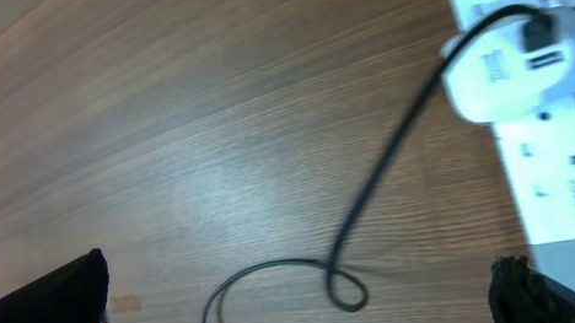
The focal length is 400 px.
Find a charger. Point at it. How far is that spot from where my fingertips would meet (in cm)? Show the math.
Where the fingertips would meet: at (298, 275), depth ≈ 9.5 cm
Charger: at (528, 63), depth ≈ 19.5 cm
Ahead = object depth - fingertip depth = 19.5 - 9.5 = 10.0 cm
Right of the fingertips ≈ 11.3 cm
Down from the fingertips ≈ -6.7 cm
Total distance = √(ahead² + right² + down²) = √(10.0² + 11.3² + (-6.7)²) = 16.5 cm
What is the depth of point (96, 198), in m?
0.427
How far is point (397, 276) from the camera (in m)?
0.272
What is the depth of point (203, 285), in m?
0.349
